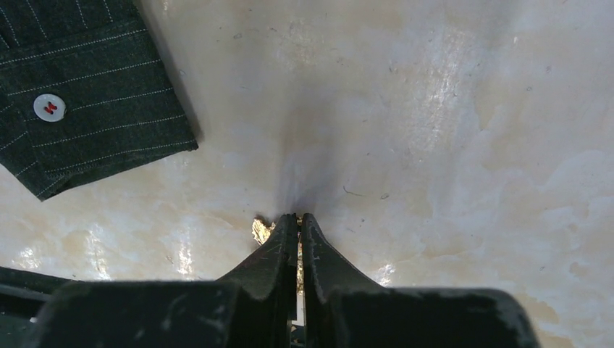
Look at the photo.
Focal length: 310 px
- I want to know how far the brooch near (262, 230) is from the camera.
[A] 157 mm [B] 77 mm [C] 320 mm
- [A]
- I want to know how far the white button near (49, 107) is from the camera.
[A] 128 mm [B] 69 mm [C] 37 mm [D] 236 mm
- [A]
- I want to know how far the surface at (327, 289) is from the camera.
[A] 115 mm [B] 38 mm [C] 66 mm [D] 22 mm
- [C]
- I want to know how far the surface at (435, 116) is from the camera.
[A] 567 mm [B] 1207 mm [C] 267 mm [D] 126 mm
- [D]
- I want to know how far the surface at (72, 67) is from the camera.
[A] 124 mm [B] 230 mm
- [A]
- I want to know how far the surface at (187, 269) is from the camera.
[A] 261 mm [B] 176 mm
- [B]
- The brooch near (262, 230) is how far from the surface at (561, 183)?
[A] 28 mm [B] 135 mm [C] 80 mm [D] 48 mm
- [B]
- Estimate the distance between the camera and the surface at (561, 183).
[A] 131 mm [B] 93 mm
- [A]
